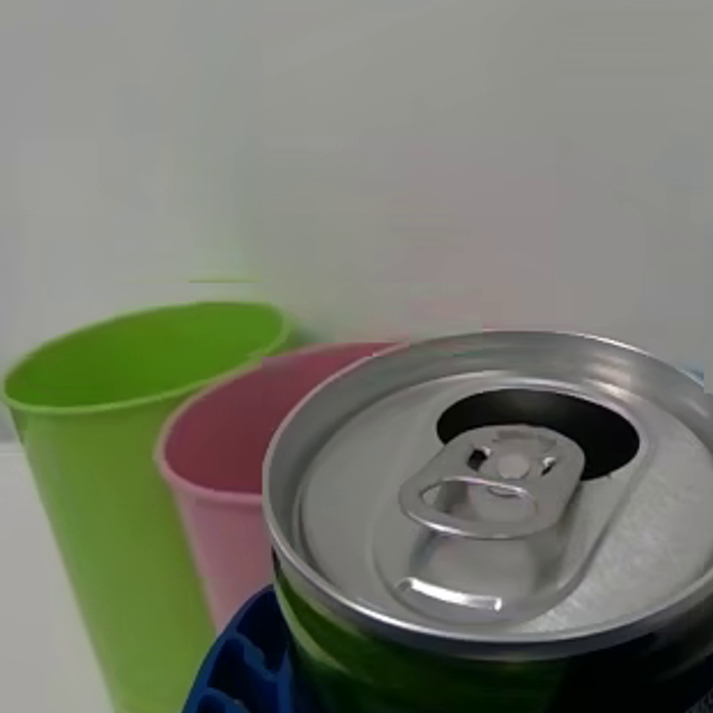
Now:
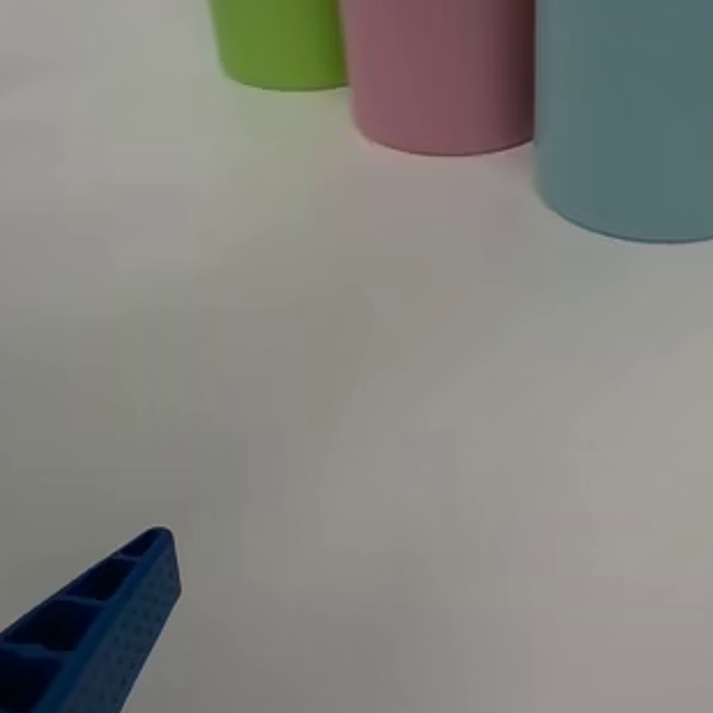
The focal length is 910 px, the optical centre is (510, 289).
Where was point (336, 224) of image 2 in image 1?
out of view
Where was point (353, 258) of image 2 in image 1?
out of view
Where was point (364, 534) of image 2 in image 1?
out of view
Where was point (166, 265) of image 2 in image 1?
out of view
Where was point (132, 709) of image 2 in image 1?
out of view
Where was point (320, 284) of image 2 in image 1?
out of view
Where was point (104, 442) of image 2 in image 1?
out of view
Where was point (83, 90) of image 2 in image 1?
out of view
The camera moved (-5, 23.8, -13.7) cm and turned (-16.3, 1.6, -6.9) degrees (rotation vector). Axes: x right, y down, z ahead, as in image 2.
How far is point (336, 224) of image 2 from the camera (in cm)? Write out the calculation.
In image 1: out of view, so can't triangulate
Estimated depth ≈ 54.2 cm
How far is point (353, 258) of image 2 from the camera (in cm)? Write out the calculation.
In image 1: out of view, so can't triangulate
Estimated depth ≈ 51.1 cm
